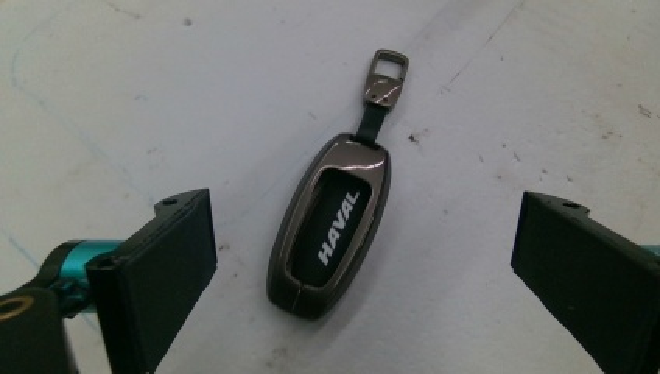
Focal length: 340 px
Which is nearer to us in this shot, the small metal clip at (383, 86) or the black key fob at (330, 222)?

The closer one is the black key fob.

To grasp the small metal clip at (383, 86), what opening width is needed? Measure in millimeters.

About 19 mm.

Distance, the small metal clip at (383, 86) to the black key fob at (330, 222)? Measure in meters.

I'd say 0.085 m.

